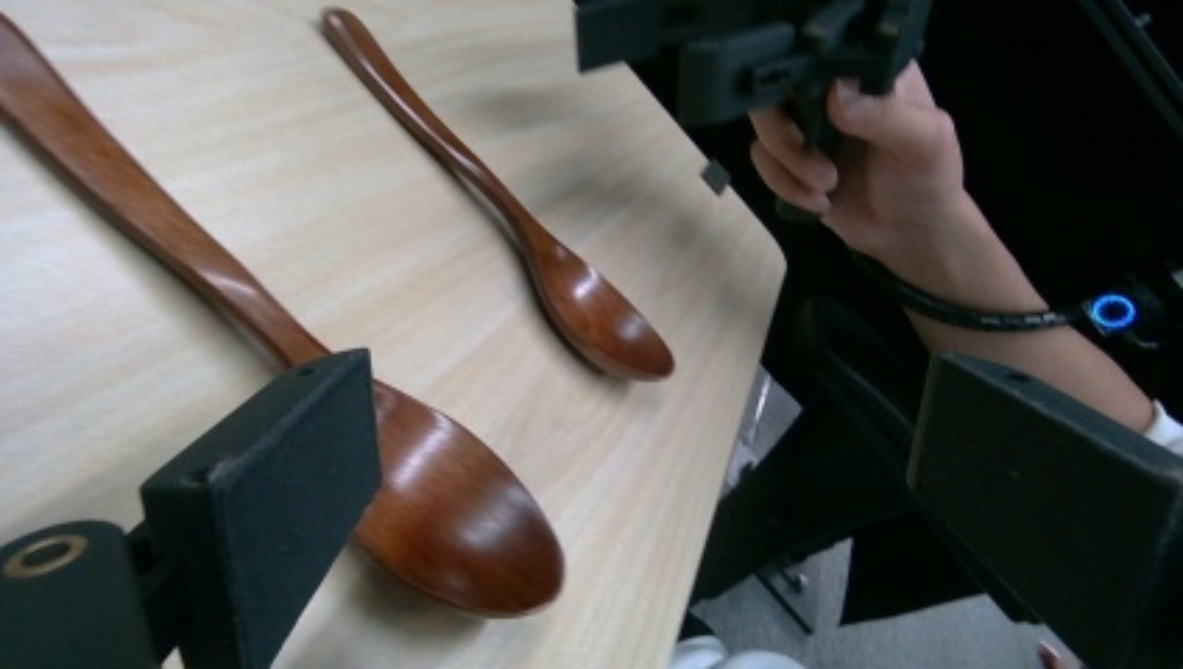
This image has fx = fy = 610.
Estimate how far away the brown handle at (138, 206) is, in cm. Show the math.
True size ~ 1.3 cm
Edges: (117, 227), (159, 187)
Size in the image = sqrt((159 - 117)**2 + (227 - 187)**2) = 58 px
Distance from the camera = focal length * true size / size in the image = 610 * 1.3 / 58 = 13.7 cm
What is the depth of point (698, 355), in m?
0.285
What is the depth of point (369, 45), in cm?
22.3
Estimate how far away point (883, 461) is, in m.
0.369
